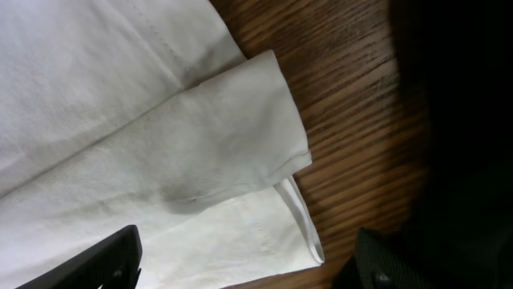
Using the gripper's own axes, the move from the fingertips to the white cloth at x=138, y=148 is 47 mm to the left, 26 mm up and 22 mm forward.
